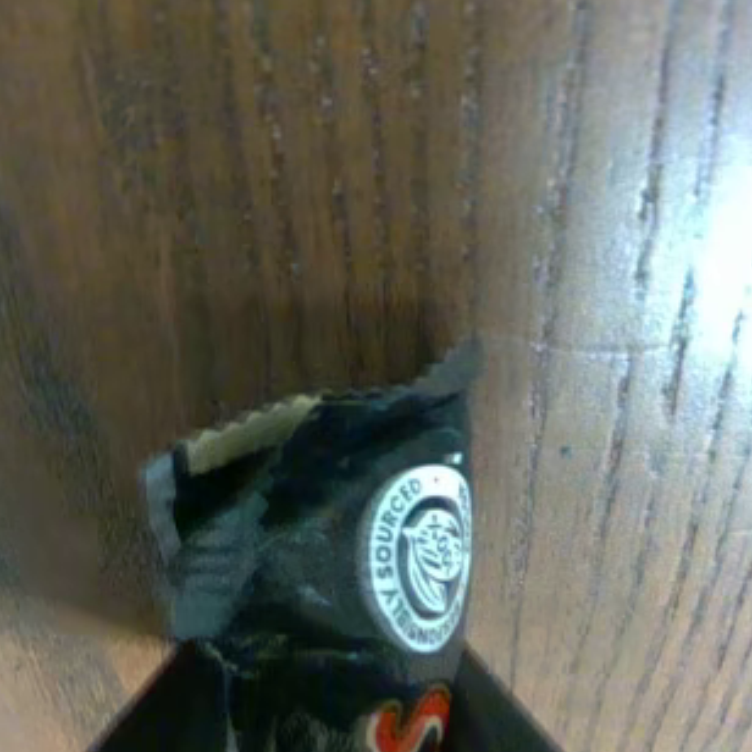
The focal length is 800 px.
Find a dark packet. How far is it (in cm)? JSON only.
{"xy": [308, 499], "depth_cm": 7.0}
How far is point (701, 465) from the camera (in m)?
0.079
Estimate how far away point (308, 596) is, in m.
0.071
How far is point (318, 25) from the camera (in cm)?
6.0
